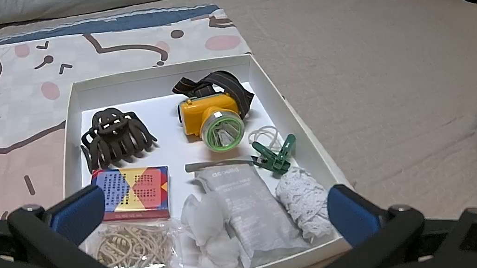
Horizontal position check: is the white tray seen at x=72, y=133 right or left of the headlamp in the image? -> left
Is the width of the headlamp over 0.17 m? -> nope
